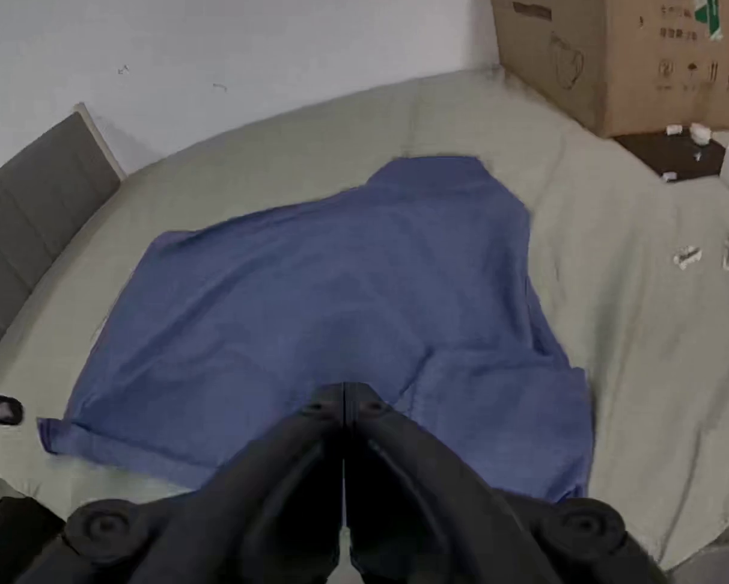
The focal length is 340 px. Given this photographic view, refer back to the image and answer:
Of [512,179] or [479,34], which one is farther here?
[479,34]

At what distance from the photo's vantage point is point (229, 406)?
32.8 cm

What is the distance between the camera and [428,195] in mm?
476

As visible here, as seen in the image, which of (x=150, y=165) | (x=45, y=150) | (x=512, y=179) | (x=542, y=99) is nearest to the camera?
(x=512, y=179)

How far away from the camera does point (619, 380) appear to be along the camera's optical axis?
0.250m

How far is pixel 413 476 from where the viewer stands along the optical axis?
6.7 centimetres

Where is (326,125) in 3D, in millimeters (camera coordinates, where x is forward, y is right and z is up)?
(807, -97, 430)

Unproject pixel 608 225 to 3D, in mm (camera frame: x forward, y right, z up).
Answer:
(364, 316, 74)

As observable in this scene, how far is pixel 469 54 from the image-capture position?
2.883ft

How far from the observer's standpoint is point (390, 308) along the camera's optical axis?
36.8 cm

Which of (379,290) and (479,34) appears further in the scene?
(479,34)

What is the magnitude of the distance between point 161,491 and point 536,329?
1.337ft

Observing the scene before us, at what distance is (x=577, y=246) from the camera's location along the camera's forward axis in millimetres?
358

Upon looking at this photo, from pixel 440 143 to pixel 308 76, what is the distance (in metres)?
0.618

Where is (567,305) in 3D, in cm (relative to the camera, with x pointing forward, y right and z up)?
(31.5, 20.8, -1.9)

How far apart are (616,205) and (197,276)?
0.622 m

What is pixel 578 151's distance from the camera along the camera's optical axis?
18.96 inches

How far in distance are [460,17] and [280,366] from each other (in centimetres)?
108.1

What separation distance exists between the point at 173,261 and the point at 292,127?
546 mm

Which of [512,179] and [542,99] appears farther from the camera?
[542,99]

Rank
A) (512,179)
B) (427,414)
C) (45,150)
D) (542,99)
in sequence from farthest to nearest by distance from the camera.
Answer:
(45,150) > (542,99) > (512,179) > (427,414)

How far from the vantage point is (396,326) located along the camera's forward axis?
0.352 meters

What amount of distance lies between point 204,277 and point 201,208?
0.278 metres
